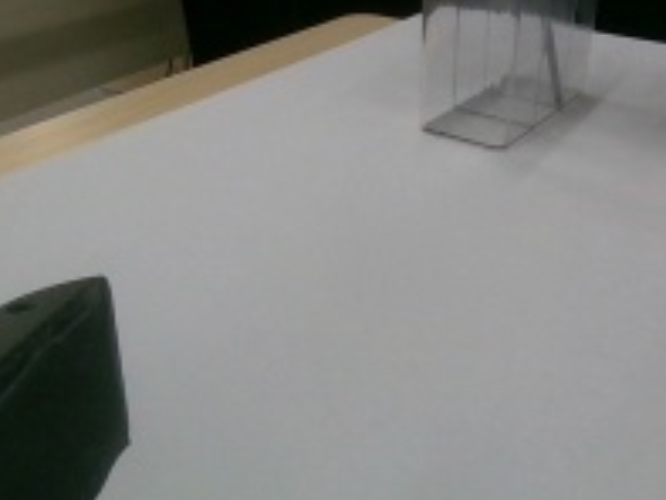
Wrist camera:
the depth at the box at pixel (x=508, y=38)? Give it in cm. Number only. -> 39.2
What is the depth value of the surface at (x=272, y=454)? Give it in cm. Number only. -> 23.3
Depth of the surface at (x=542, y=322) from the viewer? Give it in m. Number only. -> 0.283
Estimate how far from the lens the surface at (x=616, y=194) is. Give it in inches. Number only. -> 14.6
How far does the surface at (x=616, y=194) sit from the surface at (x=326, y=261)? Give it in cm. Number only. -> 16.1
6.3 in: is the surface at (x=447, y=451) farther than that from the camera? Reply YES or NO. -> YES
